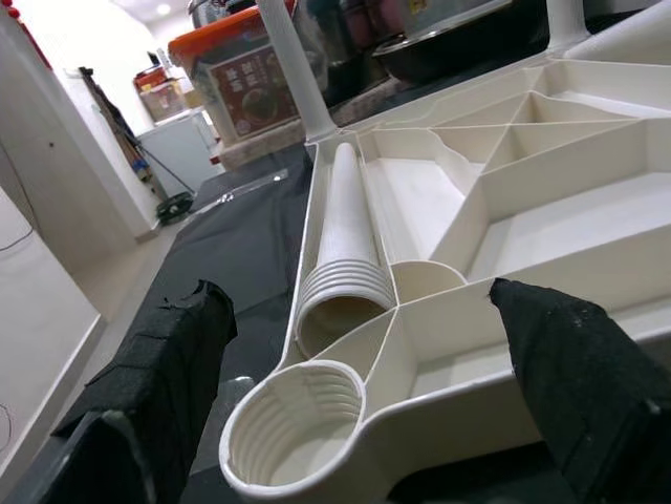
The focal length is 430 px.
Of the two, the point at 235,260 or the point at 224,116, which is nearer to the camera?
the point at 235,260

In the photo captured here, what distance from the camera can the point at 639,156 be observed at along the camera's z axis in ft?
0.77

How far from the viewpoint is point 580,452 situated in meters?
0.07

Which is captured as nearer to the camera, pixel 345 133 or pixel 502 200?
pixel 502 200

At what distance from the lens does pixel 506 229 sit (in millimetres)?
242

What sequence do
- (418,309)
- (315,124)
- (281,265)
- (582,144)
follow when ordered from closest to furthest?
1. (418,309)
2. (582,144)
3. (281,265)
4. (315,124)

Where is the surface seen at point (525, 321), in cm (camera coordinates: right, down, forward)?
(4.1, 1.5, 9.0)

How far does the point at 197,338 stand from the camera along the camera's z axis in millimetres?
84

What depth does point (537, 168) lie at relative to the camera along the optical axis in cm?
24.3

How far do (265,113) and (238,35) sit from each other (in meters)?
0.19

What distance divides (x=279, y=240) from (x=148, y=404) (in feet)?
1.09

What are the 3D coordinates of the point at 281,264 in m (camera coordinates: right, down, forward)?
(-0.042, 0.011, 0.348)

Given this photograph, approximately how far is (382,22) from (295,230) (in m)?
0.90

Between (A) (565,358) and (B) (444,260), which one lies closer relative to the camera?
(A) (565,358)

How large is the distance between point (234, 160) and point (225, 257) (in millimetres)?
710

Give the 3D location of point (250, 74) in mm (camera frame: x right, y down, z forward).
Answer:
(-202, -430, 1048)

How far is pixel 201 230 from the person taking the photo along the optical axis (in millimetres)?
514

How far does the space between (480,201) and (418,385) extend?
12.4 cm

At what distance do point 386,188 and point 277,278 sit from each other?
135 millimetres

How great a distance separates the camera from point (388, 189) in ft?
1.26

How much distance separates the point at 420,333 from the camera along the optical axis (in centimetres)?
17.4

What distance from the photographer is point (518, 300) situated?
9.4 cm

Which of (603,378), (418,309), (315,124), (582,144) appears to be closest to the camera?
(603,378)
